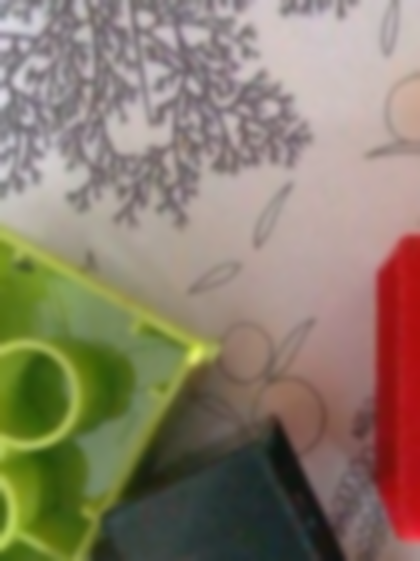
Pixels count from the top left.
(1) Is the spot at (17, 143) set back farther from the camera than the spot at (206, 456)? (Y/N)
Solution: Y.
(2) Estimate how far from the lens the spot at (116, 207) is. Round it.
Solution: 0.12 meters.
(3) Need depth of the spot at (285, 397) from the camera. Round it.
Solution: 0.11 meters.
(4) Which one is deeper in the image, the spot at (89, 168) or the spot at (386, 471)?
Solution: The spot at (89, 168).
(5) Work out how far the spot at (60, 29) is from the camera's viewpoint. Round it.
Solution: 0.12 meters.
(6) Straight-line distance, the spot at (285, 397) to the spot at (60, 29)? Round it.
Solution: 0.06 meters.
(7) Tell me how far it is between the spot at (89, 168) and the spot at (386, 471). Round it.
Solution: 0.06 meters.
